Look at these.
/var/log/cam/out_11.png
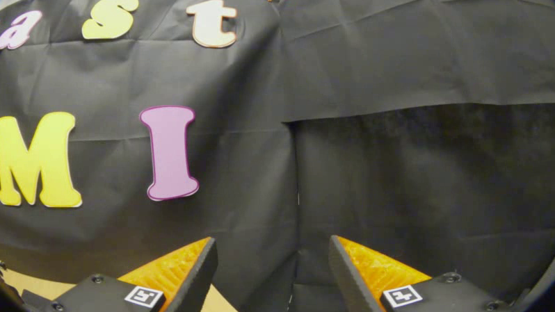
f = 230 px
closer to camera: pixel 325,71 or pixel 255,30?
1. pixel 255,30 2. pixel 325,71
2.

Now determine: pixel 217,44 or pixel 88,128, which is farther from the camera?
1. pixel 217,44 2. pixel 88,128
1.

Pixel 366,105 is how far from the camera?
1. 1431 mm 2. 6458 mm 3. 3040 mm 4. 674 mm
4.

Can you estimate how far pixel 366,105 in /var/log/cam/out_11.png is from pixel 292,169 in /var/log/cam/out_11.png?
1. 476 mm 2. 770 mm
1.

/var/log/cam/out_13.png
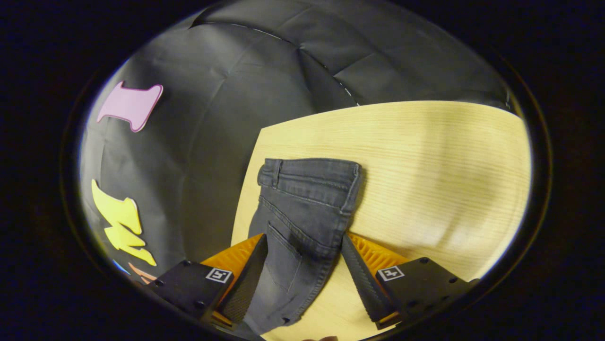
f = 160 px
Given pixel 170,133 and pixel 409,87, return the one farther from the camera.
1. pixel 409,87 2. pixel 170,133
1.

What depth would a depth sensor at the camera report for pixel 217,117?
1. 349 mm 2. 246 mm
1.

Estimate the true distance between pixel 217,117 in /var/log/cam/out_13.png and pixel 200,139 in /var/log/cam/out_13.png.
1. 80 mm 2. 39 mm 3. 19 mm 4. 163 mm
1.

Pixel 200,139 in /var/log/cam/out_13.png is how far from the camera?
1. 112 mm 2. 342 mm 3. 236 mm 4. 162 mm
2.

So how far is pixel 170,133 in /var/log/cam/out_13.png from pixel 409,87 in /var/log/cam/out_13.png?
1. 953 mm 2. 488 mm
1.

